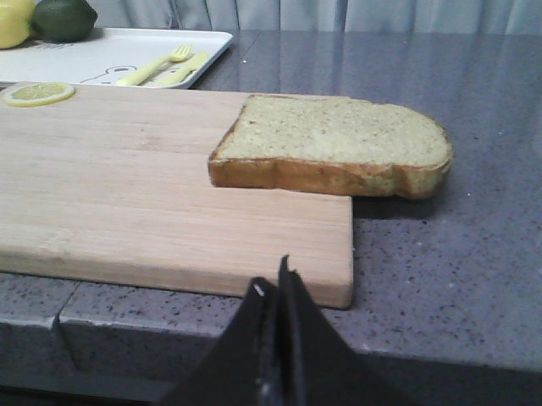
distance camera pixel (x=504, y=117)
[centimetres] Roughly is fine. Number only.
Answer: 38
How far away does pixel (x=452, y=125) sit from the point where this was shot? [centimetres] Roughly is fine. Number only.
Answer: 37
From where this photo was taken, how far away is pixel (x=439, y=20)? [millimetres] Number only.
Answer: 682
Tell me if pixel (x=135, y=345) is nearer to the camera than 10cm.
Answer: No
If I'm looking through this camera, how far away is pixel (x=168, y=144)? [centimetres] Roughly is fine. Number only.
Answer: 30
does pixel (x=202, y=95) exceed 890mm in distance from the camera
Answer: No
